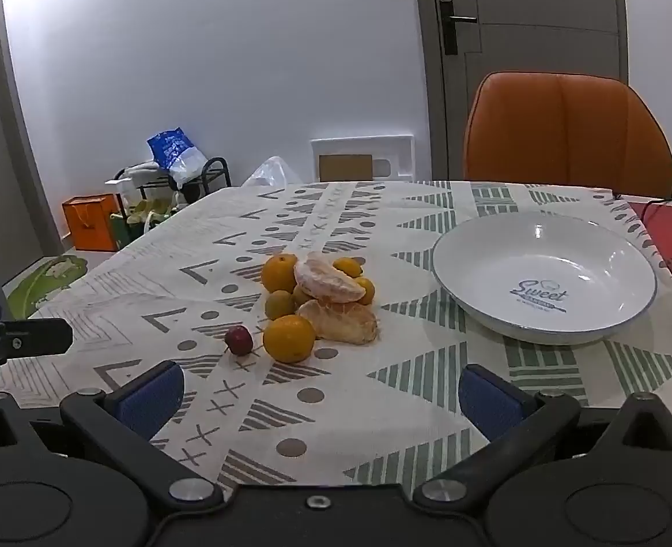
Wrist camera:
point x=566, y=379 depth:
272 millimetres
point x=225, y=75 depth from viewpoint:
1857 millimetres
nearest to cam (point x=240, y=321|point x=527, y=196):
Point x=240, y=321
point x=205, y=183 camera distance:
1934 millimetres
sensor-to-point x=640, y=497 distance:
47 millimetres
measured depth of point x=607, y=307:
313 millimetres
